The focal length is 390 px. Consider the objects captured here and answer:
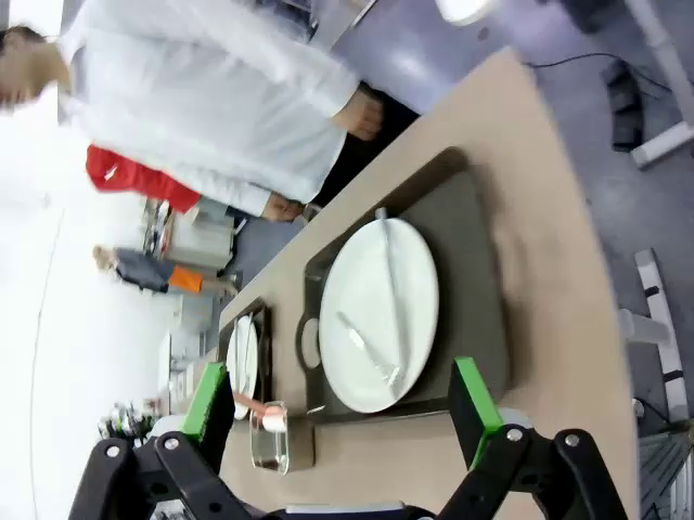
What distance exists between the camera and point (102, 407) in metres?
4.469

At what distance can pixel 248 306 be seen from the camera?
96.3 centimetres

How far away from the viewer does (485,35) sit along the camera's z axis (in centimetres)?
155.4

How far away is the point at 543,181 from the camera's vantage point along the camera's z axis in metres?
0.353

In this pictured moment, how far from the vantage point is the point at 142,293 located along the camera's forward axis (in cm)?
522.2

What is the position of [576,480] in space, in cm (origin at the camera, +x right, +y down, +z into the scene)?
(5.6, 5.2, 7.5)

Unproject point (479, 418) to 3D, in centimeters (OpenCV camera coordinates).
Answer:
(3.8, 4.3, 10.3)

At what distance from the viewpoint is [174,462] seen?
82mm

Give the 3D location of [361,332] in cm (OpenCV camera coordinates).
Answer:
(1.9, 9.2, 55.3)

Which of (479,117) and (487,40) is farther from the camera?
(487,40)

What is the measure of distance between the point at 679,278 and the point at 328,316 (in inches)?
37.15

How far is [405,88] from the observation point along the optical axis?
2053 mm

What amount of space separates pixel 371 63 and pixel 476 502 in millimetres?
2760

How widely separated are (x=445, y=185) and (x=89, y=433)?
580.0 cm

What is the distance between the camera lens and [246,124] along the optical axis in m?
0.731

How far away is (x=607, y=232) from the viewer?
1.011m

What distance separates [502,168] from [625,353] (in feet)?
0.773

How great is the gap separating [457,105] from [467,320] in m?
0.282

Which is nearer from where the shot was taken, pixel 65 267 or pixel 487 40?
pixel 487 40

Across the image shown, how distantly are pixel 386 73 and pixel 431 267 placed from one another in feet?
7.165

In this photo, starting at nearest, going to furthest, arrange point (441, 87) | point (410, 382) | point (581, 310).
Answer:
point (581, 310)
point (410, 382)
point (441, 87)

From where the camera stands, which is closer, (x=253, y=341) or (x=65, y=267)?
(x=253, y=341)

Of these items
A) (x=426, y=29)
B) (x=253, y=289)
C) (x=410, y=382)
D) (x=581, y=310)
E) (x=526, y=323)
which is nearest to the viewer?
(x=581, y=310)
